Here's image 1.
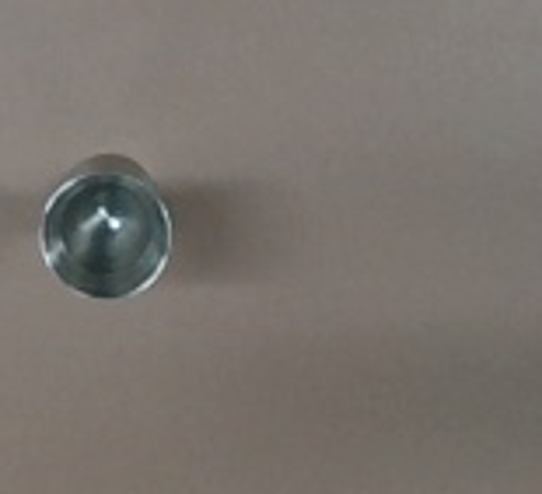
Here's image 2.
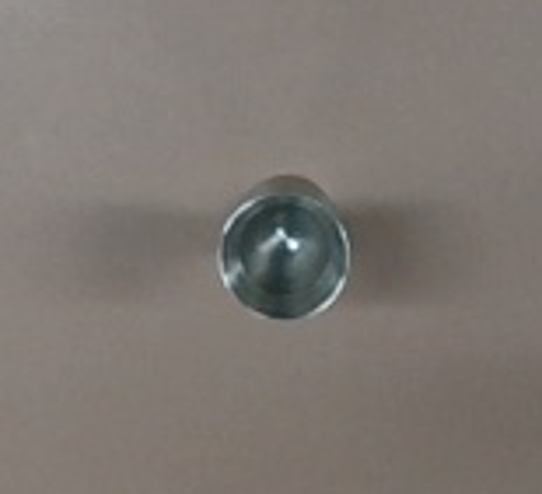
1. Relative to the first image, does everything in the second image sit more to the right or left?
right
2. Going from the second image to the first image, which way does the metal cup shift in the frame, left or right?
left
